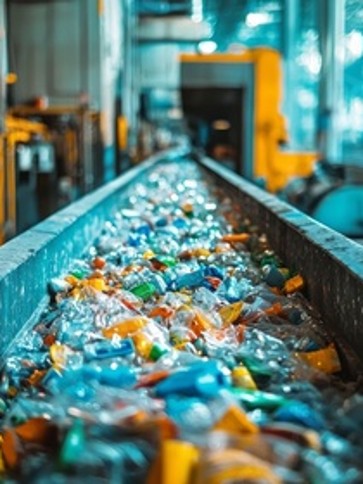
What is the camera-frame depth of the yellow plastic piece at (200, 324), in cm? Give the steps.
Edge pixels: (194, 310), (208, 330)
Real size parallel to the image plane ≈ 6.9 cm
Size in the image = √((208 − 194)² + (330 − 310)²) = 24 px
Focal length ≈ 720 px
Distance = focal length × real size / size in the image = 720 × 6.9 / 24 = 207.0 cm
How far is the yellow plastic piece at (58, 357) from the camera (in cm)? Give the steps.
Edge pixels: (58, 342), (58, 369)
Real size parallel to the image plane ≈ 6.7 cm
Size in the image = 369 − 342 = 27 px
Distance = focal length × real size / size in the image = 720 × 6.7 / 27 = 178.7 cm
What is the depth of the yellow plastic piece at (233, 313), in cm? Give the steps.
Edge pixels: (219, 313), (244, 304)
Real size parallel to the image plane ≈ 8.3 cm
Size in the image = √((244 − 219)² + (313 − 304)²) = 27 px
Distance = focal length × real size / size in the image = 720 × 8.3 / 27 = 221.3 cm
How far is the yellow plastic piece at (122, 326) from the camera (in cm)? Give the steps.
Edge pixels: (104, 336), (146, 318)
Real size parallel to the image plane ≈ 12.6 cm
Size in the image = √((146 − 104)² + (336 − 318)²) = 46 px
Distance = focal length × real size / size in the image = 720 × 12.6 / 46 = 197.2 cm
